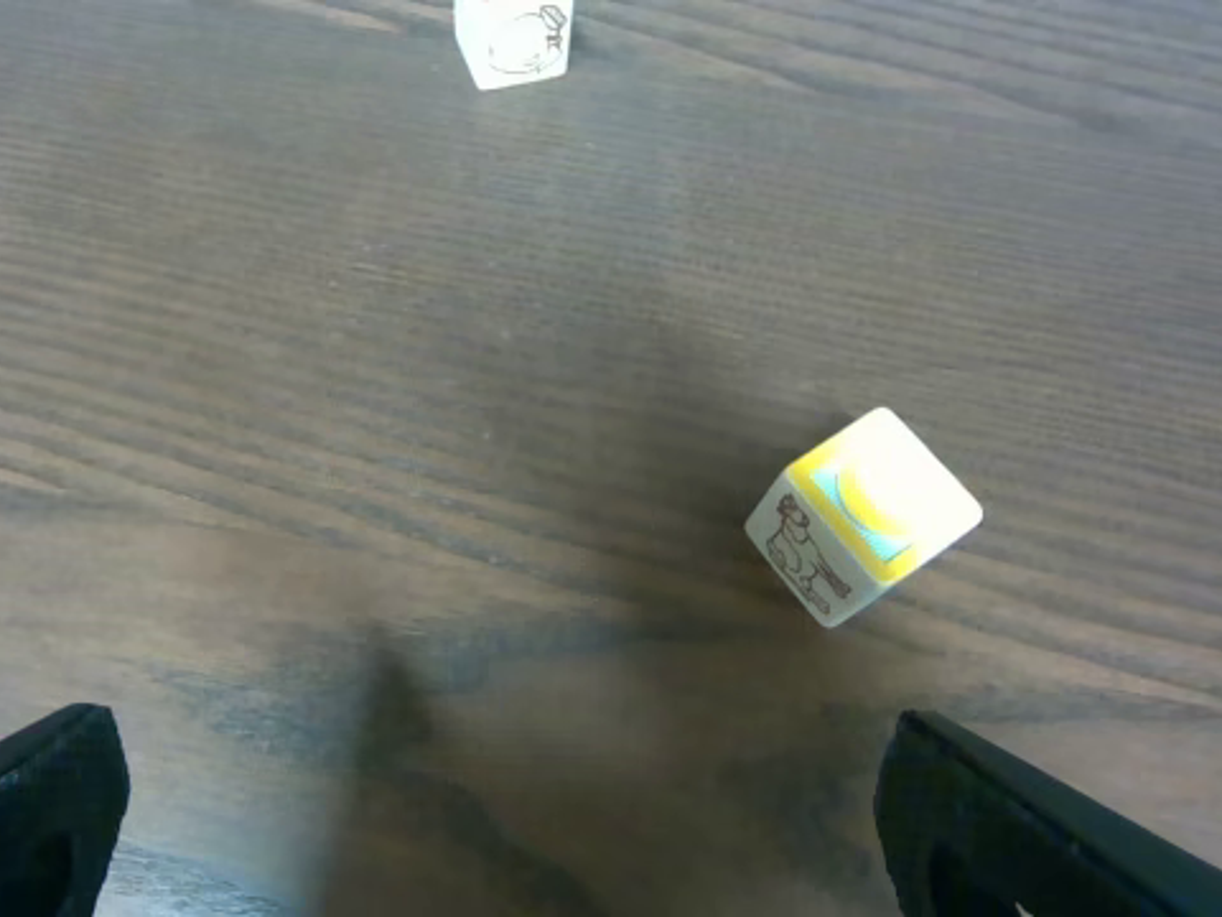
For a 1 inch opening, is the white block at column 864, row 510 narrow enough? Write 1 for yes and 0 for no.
0
